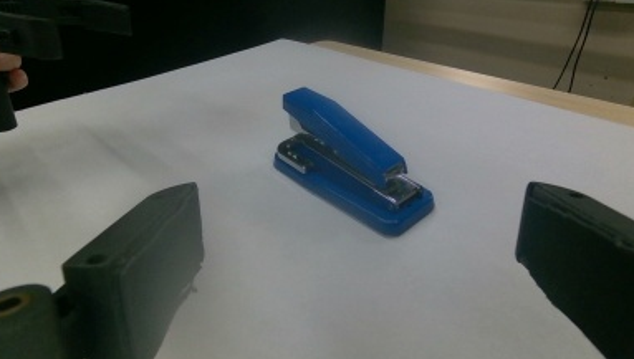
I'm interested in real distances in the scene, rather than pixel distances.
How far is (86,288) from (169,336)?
0.467ft

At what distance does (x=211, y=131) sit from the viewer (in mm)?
371

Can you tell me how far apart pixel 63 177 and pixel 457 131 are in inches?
14.01

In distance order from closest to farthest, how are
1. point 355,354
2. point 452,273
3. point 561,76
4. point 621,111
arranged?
point 355,354 → point 452,273 → point 621,111 → point 561,76

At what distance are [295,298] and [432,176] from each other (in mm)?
146

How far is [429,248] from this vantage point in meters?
0.21

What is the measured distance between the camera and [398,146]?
1.039 feet

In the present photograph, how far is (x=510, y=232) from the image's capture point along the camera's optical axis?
0.22 metres

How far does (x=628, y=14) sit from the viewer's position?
3.542 ft

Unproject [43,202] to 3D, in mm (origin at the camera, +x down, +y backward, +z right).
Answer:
(18, -290, -218)

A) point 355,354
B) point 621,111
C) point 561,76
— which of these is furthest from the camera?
point 561,76

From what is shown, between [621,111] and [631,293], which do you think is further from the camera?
[621,111]

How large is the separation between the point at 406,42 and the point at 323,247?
157.2 centimetres

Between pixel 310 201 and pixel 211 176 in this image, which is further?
pixel 211 176

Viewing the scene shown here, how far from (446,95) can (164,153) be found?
30.2cm

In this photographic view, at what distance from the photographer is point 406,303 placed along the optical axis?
186 mm

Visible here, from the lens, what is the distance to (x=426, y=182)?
0.27 metres

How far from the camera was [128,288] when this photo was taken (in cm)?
6.2

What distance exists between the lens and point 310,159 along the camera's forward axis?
27.8 centimetres

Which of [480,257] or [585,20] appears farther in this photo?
[585,20]

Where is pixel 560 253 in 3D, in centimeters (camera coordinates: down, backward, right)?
(1.6, -7.5, 5.2)

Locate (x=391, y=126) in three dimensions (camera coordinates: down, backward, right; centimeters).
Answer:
(-5.2, -34.9, 7.3)

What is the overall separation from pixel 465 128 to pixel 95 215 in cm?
32.1
